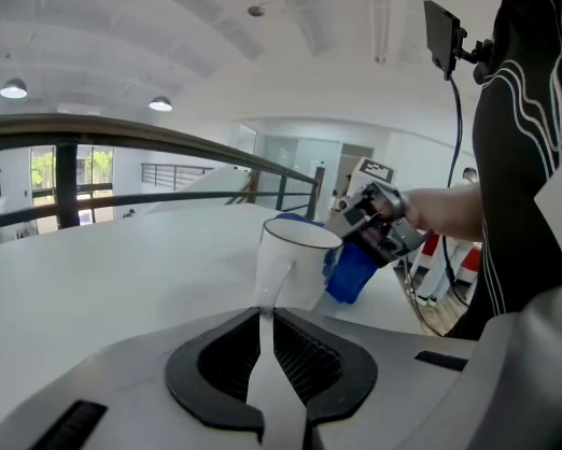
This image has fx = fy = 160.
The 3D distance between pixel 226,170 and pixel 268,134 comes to 2.84 meters.
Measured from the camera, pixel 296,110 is 2.89 meters away.
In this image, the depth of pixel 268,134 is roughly 4.89 meters.
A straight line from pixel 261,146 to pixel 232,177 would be 2.62 meters long.
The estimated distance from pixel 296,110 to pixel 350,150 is 2.34 meters.
